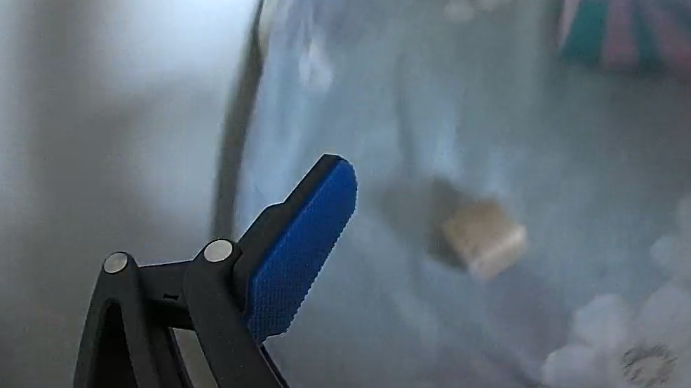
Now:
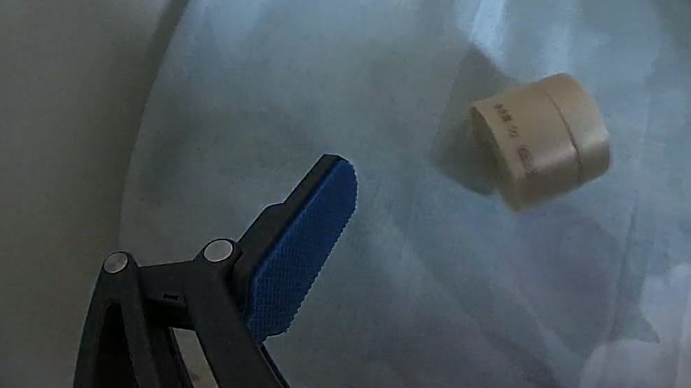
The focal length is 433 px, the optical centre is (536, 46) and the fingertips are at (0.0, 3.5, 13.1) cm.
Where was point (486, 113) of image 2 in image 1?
[448, 231]
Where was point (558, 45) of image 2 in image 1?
[495, 161]
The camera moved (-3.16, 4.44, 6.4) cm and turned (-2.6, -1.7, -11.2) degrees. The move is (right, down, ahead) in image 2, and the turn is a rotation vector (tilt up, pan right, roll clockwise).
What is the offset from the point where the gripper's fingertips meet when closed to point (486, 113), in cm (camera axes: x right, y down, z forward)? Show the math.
In image 1: (448, 231)
Lens distortion: too large to triangulate
Depth by eye ≈ 11.1 cm
Right of the camera = (x - centre x) × depth / focal length = (486 - 536) × 11.1 / 433 = -1.3 cm
Down from the camera = (y - centre y) × depth / focal length = (113 - 46) × 11.1 / 433 = 1.7 cm
From the fingertips = (right, down, depth) - fingertips = (-1.3, 1.7, 11.1) - (0.0, 3.5, 13.1) = (-1.3, -1.8, -2.0) cm
Between the fingers? no
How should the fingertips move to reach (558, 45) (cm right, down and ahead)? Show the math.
In image 1: (495, 161)
Lens distortion: small
Corrected for the turn = (495, 161) rotated by (2.6, 1.7, 11.2) degrees = (489, 131)
Disparity in y = 131 - 45 = 86 px
Pixels from centre = 131 - 46 = 85 px
Depth = (focal length × move down - pixels from centre × move ahead) / disparity = (433 × 4.44 - 85 × 6.4) / 86 = (1922.52 - 544) / 86 = 1378.52 / 86 = 16.0 cm
Right of the camera = (x - centre x) × depth / focal length = (558 - 536) × 16.0 / 433 = 0.8 cm
Down from the camera = (y - centre y) × depth / focal length = (45 - 46) × 16.0 / 433 = 0.0 cm
From the fingertips = (right, down, depth) - fingertips = (0.8, 0.0, 16.0) - (0.0, 3.5, 13.1) = (0.8, -3.5, 2.9) cm
Between the fingers? no
